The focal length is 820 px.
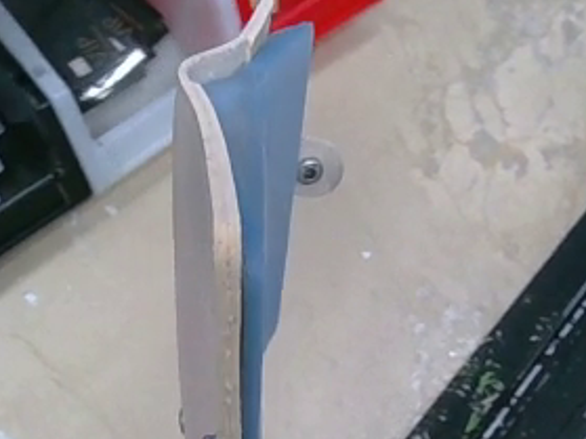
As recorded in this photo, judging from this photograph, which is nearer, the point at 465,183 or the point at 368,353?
the point at 368,353

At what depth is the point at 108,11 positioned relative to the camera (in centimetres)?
52.0

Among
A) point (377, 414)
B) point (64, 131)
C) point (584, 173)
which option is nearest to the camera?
point (64, 131)

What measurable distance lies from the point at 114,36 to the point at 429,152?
220 mm

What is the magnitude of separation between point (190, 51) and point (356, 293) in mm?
184

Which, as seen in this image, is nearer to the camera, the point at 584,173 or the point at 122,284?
the point at 122,284

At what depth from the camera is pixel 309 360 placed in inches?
19.96

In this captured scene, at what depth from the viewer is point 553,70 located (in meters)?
0.623

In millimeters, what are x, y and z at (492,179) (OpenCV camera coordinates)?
(140, -27, 582)

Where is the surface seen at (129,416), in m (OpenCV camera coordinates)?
(-0.096, 0.115, 0.466)

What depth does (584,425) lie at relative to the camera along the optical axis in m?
0.545

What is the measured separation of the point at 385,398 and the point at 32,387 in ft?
0.709

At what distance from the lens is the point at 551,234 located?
1.918 feet

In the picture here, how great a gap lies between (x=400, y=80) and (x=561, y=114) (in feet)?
0.424

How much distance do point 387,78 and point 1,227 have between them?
0.919 ft

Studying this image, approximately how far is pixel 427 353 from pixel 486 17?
0.255 metres

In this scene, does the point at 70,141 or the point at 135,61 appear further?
the point at 135,61

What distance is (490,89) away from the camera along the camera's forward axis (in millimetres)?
602

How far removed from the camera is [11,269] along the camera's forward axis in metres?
0.472

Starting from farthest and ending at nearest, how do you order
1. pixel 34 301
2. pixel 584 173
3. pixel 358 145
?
pixel 584 173 → pixel 358 145 → pixel 34 301

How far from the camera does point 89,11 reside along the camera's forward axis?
0.517 m

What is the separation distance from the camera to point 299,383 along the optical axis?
500mm

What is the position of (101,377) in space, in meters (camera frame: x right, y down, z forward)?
(-0.111, 0.092, 0.468)
